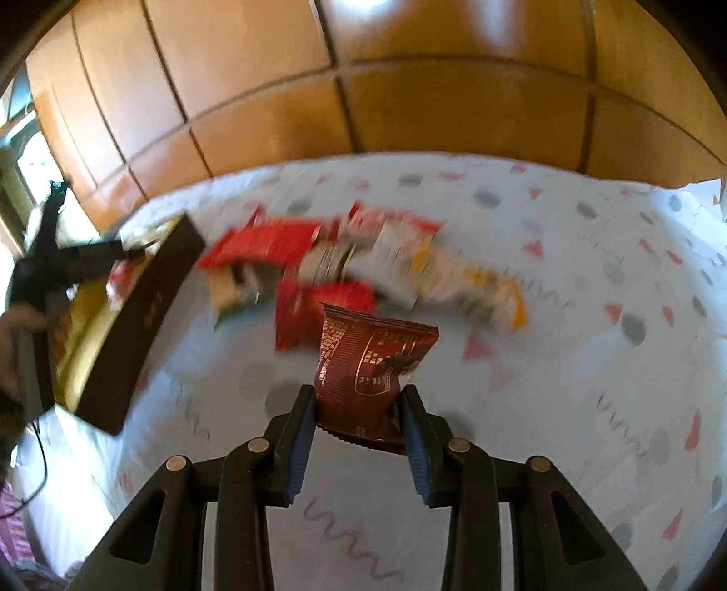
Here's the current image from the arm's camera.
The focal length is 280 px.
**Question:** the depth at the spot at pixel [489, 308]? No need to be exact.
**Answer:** About 159 millimeters

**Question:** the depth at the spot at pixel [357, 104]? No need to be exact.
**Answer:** About 354 millimeters

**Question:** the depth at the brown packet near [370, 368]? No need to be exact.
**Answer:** About 100 millimeters

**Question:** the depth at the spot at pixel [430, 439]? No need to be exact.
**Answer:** About 79 millimeters

